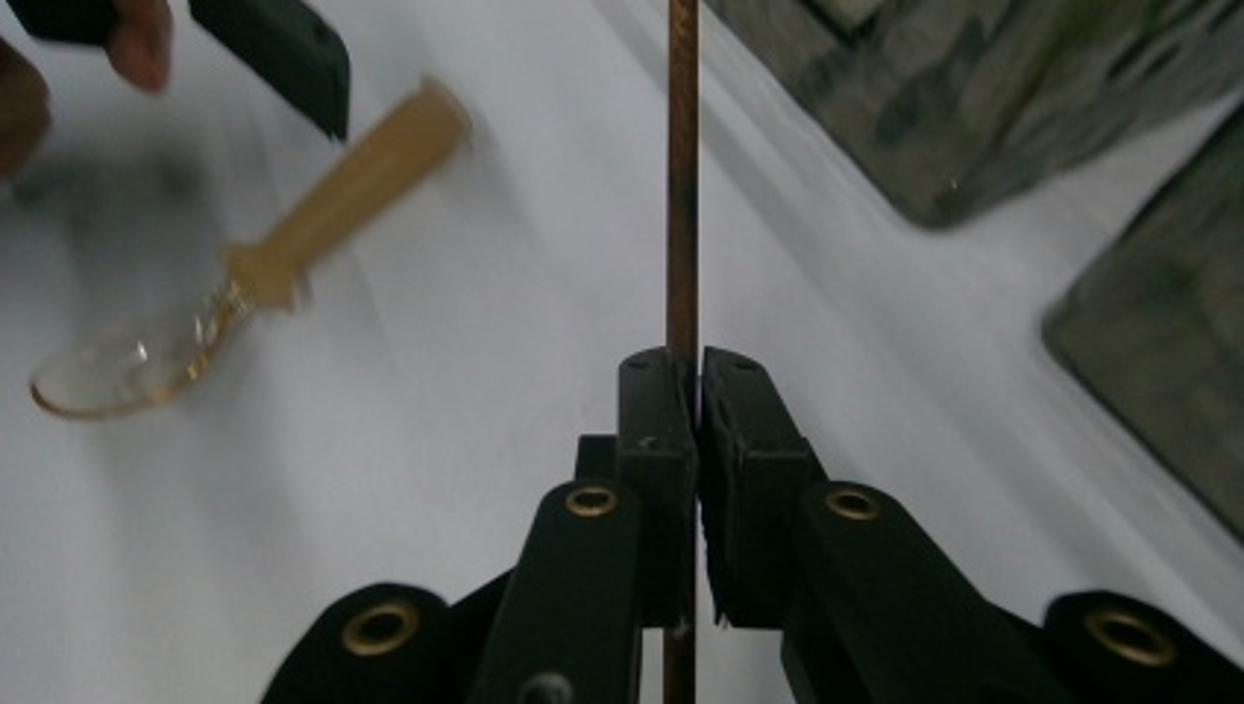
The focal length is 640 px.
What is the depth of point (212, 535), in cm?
14.9
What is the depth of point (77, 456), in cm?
16.3
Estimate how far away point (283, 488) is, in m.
0.153
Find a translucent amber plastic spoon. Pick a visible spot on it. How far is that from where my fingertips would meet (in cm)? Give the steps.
Where the fingertips would meet: pixel (671, 389), depth ≈ 11.2 cm
Translucent amber plastic spoon: pixel (145, 359), depth ≈ 16.7 cm
Ahead = object depth − fingertip depth = 16.7 − 11.2 = 5.5 cm
Right of the fingertips ≈ -13.5 cm
Down from the fingertips ≈ -0.5 cm
Straight-line distance = √(ahead² + right² + down²) = √(5.5² + (-13.5)² + (-0.5)²) = 14.6 cm
